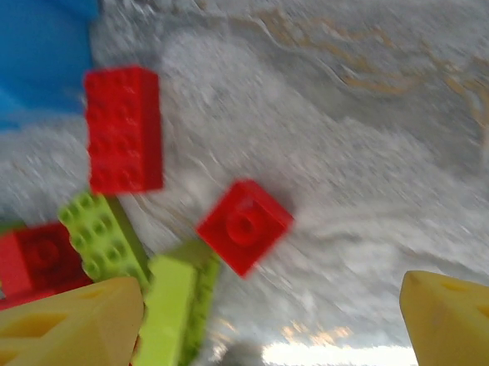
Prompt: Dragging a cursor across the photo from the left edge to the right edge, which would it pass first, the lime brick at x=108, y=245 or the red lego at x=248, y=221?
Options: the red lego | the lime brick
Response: the lime brick

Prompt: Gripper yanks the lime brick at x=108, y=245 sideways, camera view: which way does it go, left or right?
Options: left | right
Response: right

